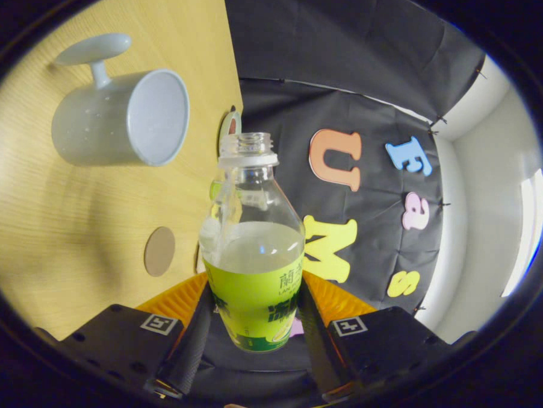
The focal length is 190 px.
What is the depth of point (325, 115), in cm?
84.9
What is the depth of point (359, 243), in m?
0.79
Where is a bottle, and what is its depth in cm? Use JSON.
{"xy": [252, 231], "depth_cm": 10.0}
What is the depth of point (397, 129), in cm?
87.4
